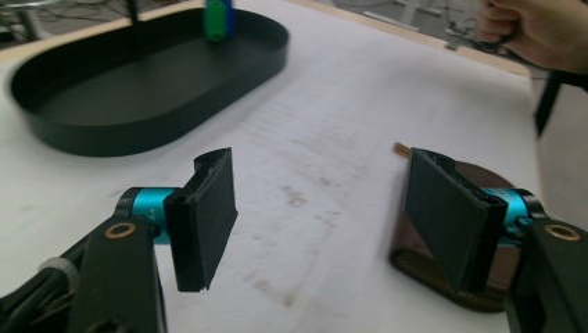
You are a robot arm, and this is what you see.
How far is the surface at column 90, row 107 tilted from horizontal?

~1 deg

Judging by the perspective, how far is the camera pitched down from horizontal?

~44 deg

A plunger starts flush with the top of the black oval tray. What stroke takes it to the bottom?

~27 mm

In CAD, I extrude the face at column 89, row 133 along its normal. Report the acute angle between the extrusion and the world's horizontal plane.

~0 deg

